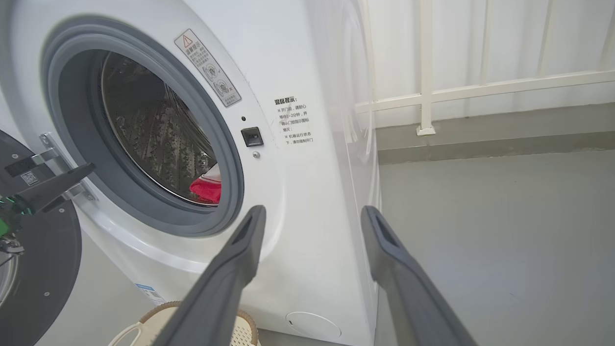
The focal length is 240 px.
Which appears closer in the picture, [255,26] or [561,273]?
[255,26]

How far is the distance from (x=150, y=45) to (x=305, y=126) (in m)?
0.19

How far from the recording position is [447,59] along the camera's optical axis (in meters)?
0.85

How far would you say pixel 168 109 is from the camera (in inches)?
24.98

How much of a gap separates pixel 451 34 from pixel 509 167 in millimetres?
492

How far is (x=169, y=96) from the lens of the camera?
24.68 inches

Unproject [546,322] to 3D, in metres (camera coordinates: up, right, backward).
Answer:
(-0.269, 0.431, -0.407)

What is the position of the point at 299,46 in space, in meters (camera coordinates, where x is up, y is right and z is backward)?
(0.099, -0.006, -0.188)

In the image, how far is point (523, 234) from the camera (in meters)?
0.57

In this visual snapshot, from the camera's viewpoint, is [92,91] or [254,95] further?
[92,91]

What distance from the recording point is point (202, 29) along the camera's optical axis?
8.54 inches

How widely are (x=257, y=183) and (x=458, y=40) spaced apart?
90.4 cm

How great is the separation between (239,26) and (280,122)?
85 millimetres

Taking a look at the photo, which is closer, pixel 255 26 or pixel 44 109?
pixel 255 26

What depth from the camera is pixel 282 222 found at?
29.8 cm

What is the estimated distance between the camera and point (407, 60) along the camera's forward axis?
867 millimetres

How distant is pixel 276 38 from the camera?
7.48 inches

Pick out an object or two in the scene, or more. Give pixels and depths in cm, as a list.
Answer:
- white railing (424, 90): 88.8 cm
- large round washing machine door (45, 262): 37.3 cm
